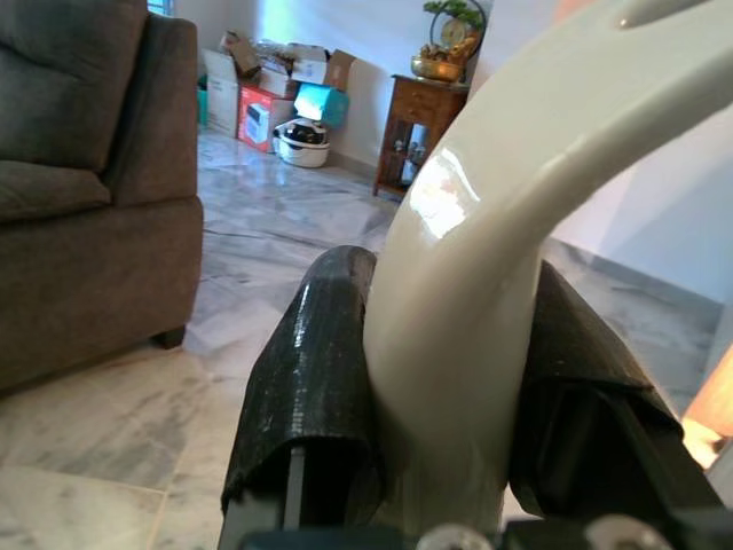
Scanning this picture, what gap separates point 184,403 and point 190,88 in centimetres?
68.9

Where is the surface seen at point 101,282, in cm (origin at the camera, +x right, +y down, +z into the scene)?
(-52.8, 2.6, 92.1)

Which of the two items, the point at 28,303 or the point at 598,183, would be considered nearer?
the point at 598,183

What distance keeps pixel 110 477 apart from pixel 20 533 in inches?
5.64

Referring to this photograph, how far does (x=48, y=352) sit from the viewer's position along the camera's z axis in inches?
36.16

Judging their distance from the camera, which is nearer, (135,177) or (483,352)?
(483,352)

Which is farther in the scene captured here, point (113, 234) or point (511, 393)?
point (113, 234)

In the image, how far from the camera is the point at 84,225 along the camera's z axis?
86.1 cm

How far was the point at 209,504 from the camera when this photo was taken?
2.851 ft

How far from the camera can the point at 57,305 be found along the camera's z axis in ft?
2.896

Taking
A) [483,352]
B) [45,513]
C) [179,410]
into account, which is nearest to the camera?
[483,352]

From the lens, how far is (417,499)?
6.5 cm

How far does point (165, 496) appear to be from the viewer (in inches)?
34.16

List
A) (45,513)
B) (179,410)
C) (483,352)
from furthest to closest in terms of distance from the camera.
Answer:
(179,410)
(45,513)
(483,352)

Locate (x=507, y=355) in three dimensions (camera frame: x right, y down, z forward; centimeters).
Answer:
(1.7, 1.1, 5.7)

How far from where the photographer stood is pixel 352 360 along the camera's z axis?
0.197 feet

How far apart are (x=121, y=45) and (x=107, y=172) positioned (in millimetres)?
234

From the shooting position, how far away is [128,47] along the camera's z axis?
849mm

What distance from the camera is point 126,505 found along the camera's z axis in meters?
0.843

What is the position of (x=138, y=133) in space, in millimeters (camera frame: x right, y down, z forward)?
(-441, -263, 894)

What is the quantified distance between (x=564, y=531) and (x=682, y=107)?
0.175ft

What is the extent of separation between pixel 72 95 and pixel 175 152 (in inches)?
7.68

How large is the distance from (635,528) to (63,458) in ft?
3.585
